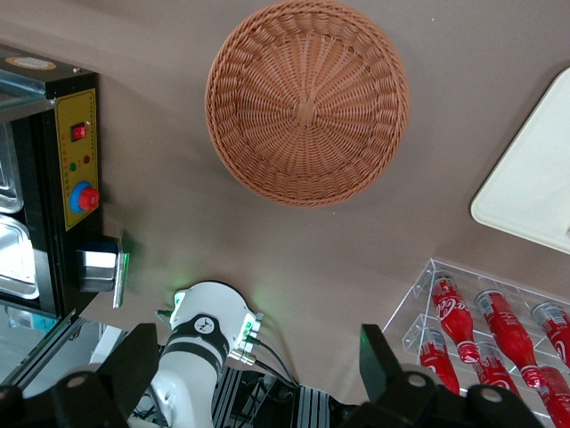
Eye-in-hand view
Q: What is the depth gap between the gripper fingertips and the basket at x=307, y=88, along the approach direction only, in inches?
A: Roughly 15.5 inches
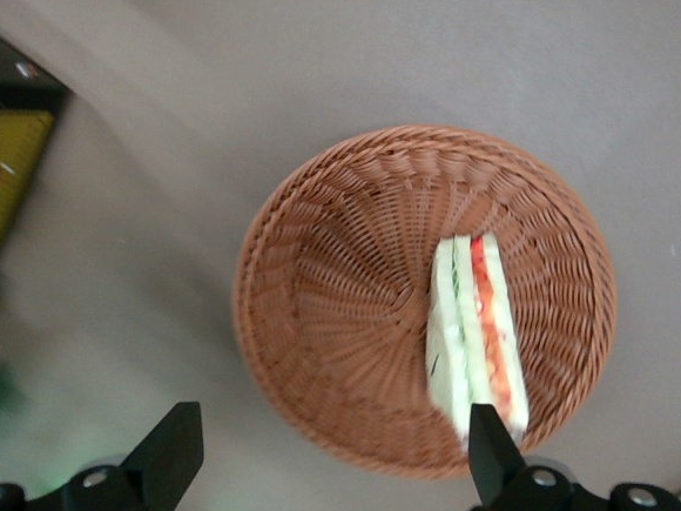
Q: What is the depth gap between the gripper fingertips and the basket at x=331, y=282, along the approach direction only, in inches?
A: Roughly 9.2 inches
